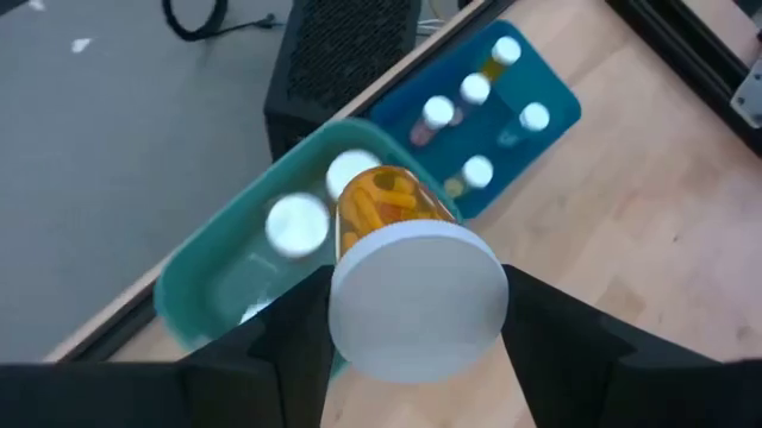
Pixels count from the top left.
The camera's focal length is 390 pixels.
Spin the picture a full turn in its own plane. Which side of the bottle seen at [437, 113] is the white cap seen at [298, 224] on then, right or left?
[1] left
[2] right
1
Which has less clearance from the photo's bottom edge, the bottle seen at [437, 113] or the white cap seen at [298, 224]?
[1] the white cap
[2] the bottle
1
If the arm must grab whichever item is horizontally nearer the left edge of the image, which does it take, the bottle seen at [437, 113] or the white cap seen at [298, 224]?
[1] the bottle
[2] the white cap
2
